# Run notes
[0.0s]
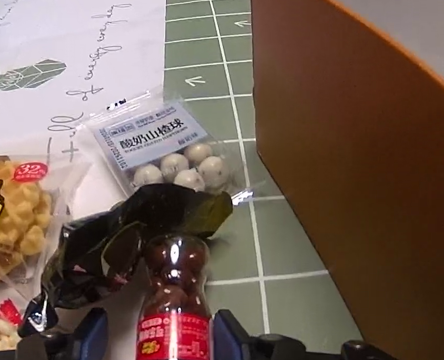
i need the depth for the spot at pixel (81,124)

About 26.5 cm.

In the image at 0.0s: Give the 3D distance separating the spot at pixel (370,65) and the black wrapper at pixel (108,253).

About 10.3 cm.

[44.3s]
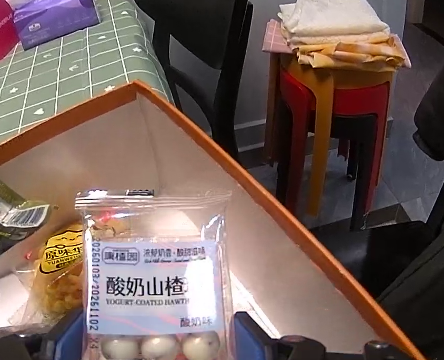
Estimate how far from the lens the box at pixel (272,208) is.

About 17.6 cm.

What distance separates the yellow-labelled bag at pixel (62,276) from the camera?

About 23.4 cm.

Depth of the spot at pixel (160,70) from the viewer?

About 56.5 cm.

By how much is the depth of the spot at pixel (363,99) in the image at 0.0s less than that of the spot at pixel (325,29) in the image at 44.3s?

67.3 cm.

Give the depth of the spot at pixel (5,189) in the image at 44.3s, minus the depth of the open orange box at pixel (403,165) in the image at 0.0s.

8.9 cm.

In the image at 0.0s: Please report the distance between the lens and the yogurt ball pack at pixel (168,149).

About 21.6 cm.

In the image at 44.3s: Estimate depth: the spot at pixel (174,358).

About 12.6 cm.

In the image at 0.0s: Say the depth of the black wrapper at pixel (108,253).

About 12.8 cm.

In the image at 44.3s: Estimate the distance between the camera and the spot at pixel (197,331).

About 13.0 cm.

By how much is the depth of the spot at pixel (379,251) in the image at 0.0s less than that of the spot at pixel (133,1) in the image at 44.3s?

71.4 cm.

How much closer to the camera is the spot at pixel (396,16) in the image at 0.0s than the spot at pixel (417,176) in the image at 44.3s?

115.3 cm.

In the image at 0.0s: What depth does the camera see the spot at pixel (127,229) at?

About 14.0 cm.

